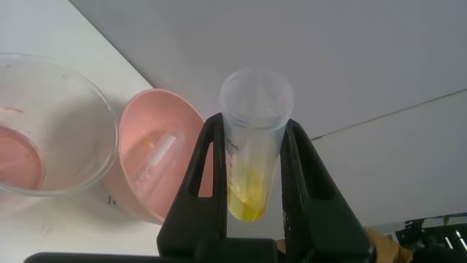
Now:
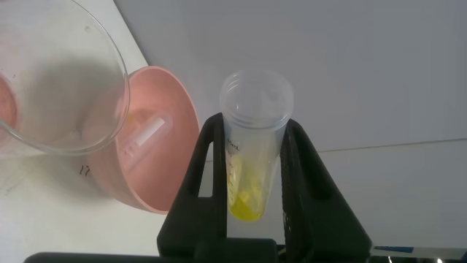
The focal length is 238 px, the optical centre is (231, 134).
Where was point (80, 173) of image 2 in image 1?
[109, 202]
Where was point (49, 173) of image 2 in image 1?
[80, 208]
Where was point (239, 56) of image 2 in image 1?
[233, 55]
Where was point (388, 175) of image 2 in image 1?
[433, 136]
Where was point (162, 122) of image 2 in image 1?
[173, 139]
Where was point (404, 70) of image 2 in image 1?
[415, 17]
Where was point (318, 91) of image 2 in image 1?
[324, 67]
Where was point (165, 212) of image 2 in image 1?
hidden
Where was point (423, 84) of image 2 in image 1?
[443, 26]
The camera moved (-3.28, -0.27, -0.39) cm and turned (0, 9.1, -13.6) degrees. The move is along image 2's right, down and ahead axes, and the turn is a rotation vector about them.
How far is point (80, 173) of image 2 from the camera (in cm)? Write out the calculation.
Same point in image 1: (109, 202)
Lens distortion: small
Corrected for the turn = (109, 202) rotated by (0, -9.1, 13.6) degrees = (42, 171)
Disparity in x = 42 − 80 = -38 px
Pixels from centre = 42 − 231 = -189 px
Depth = (focal length × move right − pixels from centre × move ahead) / disparity = (238 × (-3.28) − (-189) × (-0.39)) / (-38) = (-780.64 − 73.71) / (-38) = -854.35 / (-38) = 22.5 cm
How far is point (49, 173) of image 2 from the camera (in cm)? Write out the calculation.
Same point in image 1: (80, 208)
Lens distortion: small
Corrected for the turn = (80, 208) rotated by (0, -9.1, 13.6) degrees = (5, 170)
Disparity in x = 5 − 49 = -44 px
Pixels from centre = 5 − 231 = -226 px
Depth = (focal length × move right − pixels from centre × move ahead) / disparity = (238 × (-3.28) − (-226) × (-0.39)) / (-44) = (-780.64 − 88.14) / (-44) = -868.78 / (-44) = 19.7 cm
